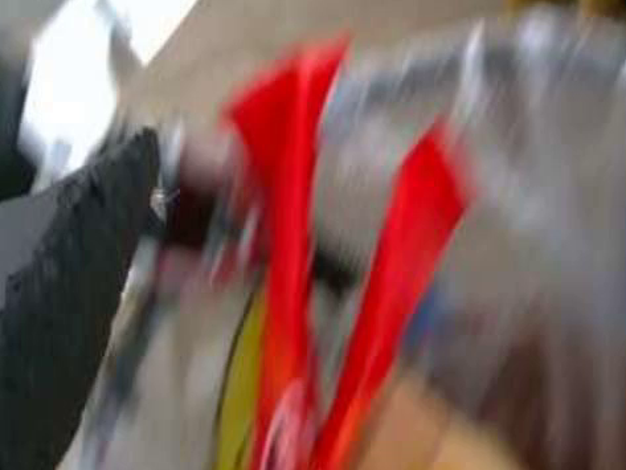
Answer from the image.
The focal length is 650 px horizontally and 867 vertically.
(1) How far apart, point to point, are pixel 193,94 and pixel 567,220?
A. 241 centimetres B. 57 centimetres C. 118 centimetres D. 495 centimetres
Solution: C. 118 centimetres
(2) please estimate depth for pixel 569,150
A. 41 centimetres B. 70 centimetres C. 24 centimetres D. 14 centimetres
Solution: C. 24 centimetres
(3) In three-dimensional space, how far apart are pixel 45,62 and pixel 569,150?
A. 4 centimetres B. 19 centimetres C. 11 centimetres D. 6 centimetres
Solution: B. 19 centimetres
